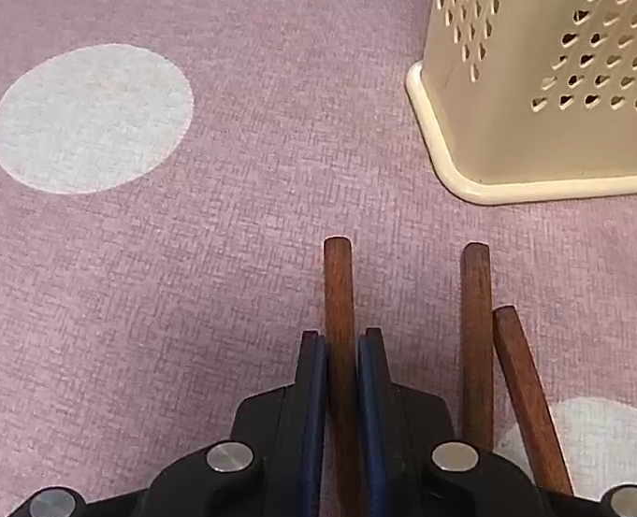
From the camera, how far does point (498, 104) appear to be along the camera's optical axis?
0.444 ft

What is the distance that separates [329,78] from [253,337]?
0.097m

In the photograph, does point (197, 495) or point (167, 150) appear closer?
point (197, 495)

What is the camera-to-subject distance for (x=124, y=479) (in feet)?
0.377

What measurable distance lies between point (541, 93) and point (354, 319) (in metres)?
0.073

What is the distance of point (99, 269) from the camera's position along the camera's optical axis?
142 mm

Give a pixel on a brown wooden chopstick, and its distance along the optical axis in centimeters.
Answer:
[339,285], 14.1 centimeters

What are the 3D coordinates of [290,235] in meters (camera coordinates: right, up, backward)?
(-0.007, 0.006, -0.153)

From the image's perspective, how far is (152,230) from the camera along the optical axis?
150mm

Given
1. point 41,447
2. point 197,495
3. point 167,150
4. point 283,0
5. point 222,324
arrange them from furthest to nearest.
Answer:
point 283,0 > point 167,150 > point 222,324 > point 41,447 > point 197,495

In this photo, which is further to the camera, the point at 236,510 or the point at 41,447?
the point at 41,447

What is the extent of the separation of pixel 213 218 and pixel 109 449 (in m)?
0.067

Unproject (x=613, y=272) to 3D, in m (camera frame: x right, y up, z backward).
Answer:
(0.086, -0.006, -0.153)

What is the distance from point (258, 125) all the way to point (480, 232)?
2.93 inches

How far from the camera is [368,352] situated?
11.1 cm

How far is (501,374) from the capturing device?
0.443ft

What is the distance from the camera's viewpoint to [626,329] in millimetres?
143

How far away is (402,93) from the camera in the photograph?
186mm
